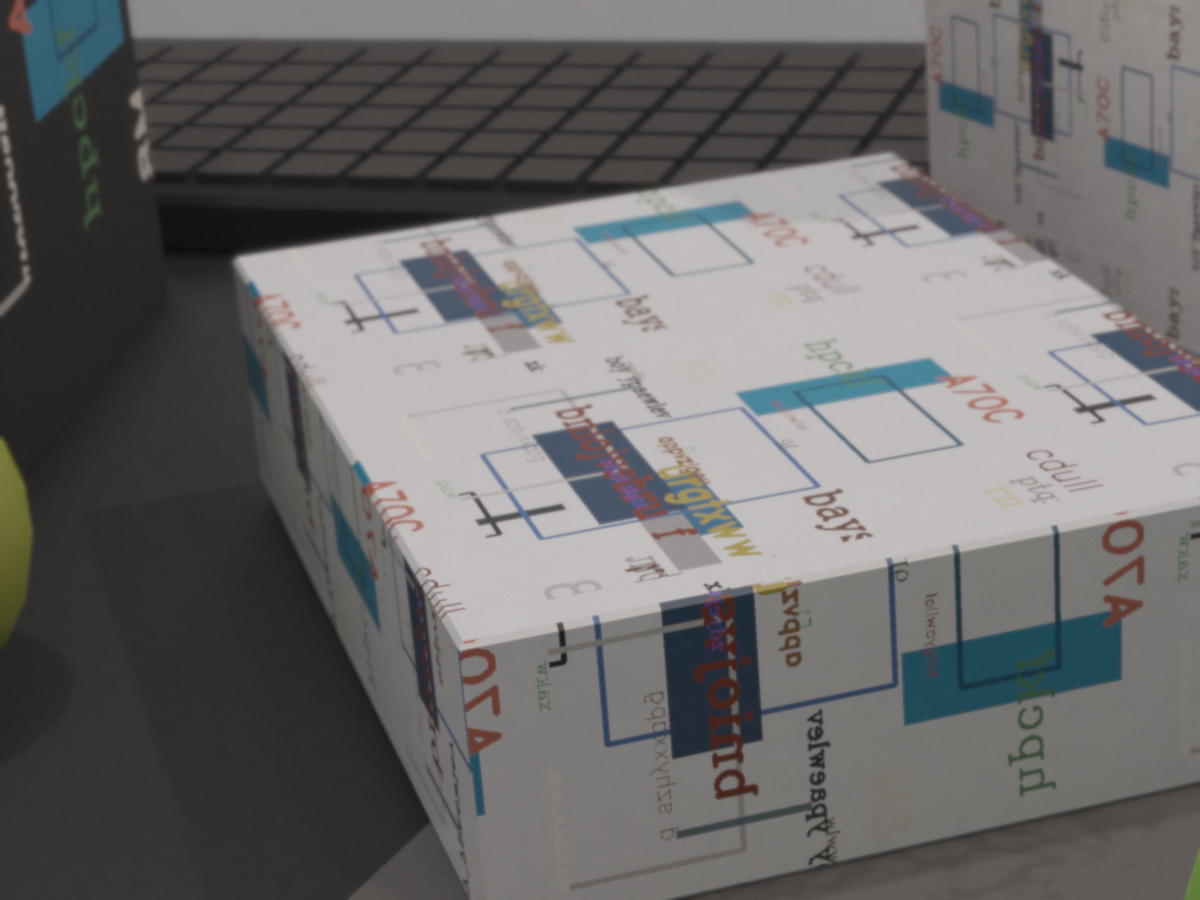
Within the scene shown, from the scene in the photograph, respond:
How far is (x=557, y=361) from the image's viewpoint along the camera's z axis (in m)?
0.442

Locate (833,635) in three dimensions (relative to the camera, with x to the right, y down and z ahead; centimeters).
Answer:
(3.0, 2.4, 36.8)

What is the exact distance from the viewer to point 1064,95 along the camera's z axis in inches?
21.08

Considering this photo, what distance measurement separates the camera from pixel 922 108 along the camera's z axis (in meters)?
0.660

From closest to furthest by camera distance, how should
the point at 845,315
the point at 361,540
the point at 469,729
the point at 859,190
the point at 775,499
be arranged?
1. the point at 469,729
2. the point at 775,499
3. the point at 361,540
4. the point at 845,315
5. the point at 859,190

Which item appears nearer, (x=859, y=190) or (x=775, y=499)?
(x=775, y=499)

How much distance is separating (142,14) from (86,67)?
495mm

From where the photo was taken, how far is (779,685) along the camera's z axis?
1.207 feet

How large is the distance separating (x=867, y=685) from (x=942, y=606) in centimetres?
1.4

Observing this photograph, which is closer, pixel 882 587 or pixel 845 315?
pixel 882 587

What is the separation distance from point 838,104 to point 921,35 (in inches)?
12.36

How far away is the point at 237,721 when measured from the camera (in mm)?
438

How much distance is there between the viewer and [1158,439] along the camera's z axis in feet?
1.299

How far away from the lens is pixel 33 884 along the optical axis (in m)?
0.397

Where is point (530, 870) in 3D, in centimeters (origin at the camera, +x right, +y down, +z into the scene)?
(-0.9, 5.4, 36.7)

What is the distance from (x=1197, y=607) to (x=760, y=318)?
99mm

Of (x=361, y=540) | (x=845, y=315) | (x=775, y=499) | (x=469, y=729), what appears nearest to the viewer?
(x=469, y=729)

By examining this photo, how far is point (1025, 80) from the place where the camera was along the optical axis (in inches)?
21.46

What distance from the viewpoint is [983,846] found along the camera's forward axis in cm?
38.2

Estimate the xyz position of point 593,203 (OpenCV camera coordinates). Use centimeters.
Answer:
(-0.1, -4.5, 51.6)

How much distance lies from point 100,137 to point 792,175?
151mm

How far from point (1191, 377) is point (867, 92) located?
27.1cm

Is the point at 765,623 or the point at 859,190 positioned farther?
the point at 859,190
